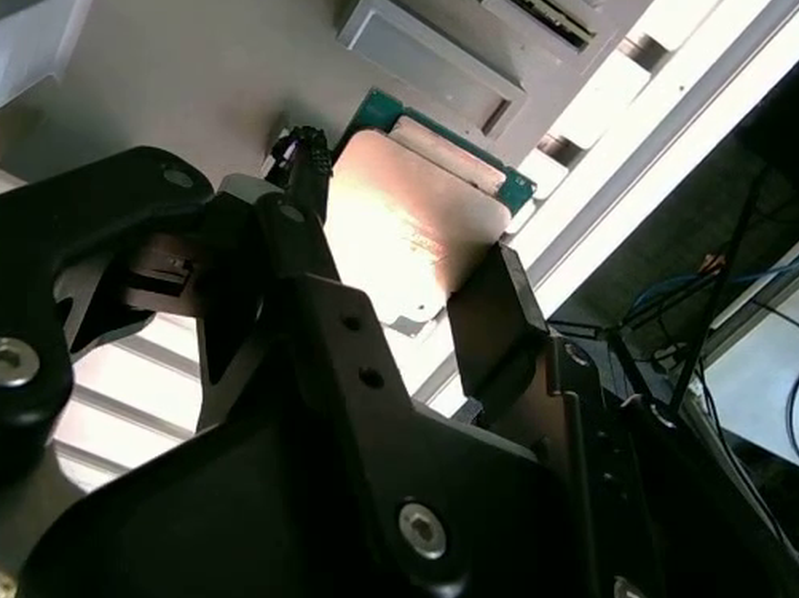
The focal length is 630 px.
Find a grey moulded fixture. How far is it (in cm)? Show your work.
Pixel: (381, 31)
Opposite edges: (350, 11), (512, 116)
Apparent span = sqrt((512 - 350)**2 + (116 - 11)**2) = 193 px
Actual span ~ 5.7 cm
Depth = focal length * actual span / apparent span = 630 * 5.7 / 193 = 18.6 cm
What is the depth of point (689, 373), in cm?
99.9
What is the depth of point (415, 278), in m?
0.157
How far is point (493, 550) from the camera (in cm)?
7.4
